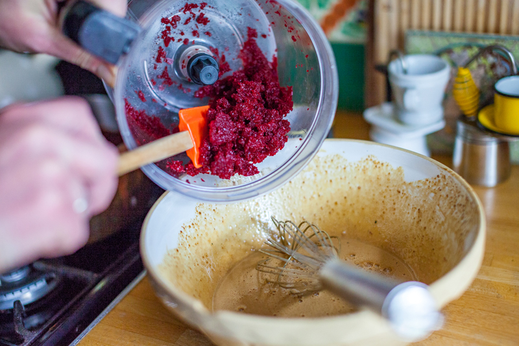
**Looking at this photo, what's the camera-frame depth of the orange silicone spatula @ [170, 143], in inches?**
24.9

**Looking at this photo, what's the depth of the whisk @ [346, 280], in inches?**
22.2

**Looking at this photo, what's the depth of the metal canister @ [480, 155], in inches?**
34.6

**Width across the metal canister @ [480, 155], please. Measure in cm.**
8.4

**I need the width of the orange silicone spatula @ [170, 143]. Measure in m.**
0.047

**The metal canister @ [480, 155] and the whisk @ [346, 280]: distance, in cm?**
41.8

